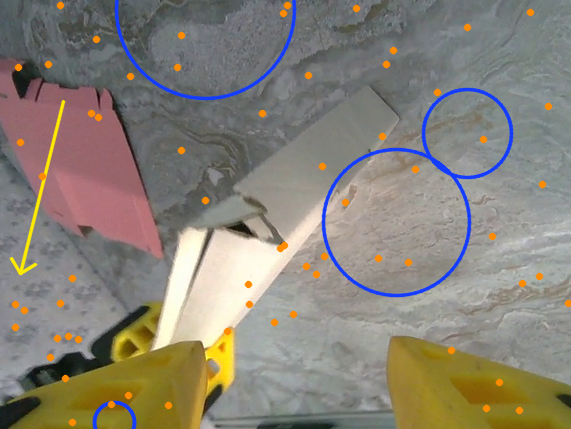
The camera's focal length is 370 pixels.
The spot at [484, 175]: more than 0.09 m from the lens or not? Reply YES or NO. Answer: YES
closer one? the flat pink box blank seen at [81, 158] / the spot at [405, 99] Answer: The nearer one is the spot at [405, 99].
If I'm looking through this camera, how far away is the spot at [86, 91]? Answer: The camera is 0.434 m from the spot at [86, 91].
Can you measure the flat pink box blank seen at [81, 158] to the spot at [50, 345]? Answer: It comes to 0.427 m.
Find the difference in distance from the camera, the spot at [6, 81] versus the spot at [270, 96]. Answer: Roughly 0.220 m.
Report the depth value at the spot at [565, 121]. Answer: Estimated at 0.173 m.
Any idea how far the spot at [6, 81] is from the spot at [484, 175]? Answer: I get 0.581 m.
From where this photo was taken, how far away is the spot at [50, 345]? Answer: Maybe 0.713 m.
